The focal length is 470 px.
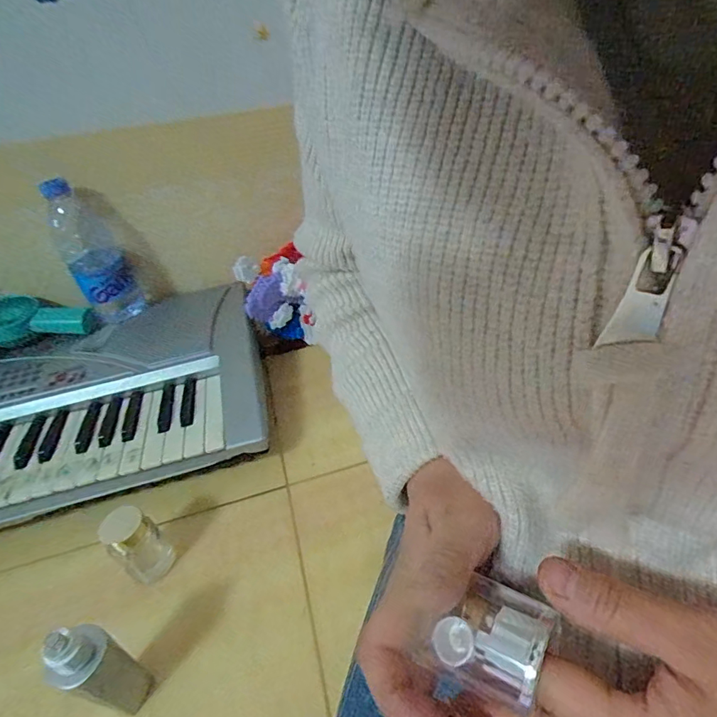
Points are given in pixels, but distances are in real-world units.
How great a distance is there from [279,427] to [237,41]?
1.518 ft

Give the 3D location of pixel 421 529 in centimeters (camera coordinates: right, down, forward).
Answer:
(2.9, 8.0, 21.9)

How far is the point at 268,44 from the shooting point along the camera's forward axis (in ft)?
1.906

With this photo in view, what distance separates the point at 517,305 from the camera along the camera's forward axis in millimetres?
131

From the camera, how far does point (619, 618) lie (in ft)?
0.573

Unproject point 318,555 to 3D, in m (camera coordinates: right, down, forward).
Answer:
(-0.040, 0.198, 0.470)

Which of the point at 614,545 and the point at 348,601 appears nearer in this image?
the point at 614,545

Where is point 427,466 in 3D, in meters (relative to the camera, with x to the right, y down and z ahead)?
(0.037, 0.059, 0.256)

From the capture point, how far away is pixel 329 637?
41.7cm

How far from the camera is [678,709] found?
0.154m

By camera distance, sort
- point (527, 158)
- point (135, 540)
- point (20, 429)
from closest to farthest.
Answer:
1. point (527, 158)
2. point (135, 540)
3. point (20, 429)

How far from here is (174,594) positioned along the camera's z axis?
1.492 ft

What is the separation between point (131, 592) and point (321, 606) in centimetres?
18.9

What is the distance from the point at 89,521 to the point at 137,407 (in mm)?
135

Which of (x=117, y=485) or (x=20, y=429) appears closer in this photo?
(x=117, y=485)

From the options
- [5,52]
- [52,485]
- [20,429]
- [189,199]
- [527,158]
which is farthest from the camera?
[189,199]

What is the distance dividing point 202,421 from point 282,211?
36.7 centimetres

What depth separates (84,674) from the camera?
332 millimetres

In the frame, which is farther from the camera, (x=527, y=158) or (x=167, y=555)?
(x=167, y=555)

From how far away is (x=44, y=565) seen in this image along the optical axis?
493 millimetres

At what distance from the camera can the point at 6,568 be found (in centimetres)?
49.2

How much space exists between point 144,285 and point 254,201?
208 mm

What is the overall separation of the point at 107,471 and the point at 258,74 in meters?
0.500
